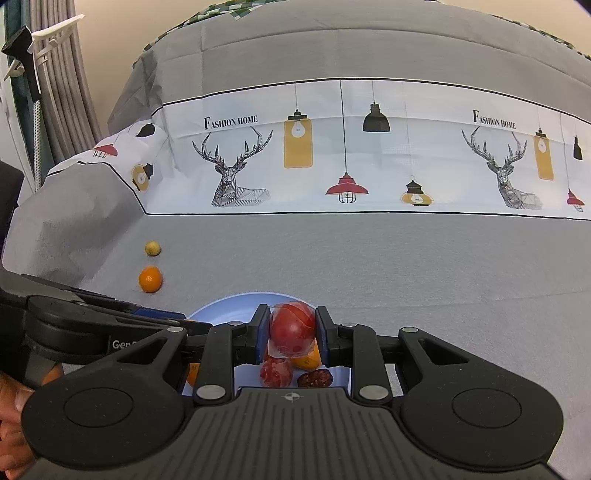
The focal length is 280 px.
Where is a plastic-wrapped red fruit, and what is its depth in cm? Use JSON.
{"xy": [292, 332], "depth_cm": 12.6}
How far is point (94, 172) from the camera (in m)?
0.426
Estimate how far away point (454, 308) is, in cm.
29.4
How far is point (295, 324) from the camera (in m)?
0.128
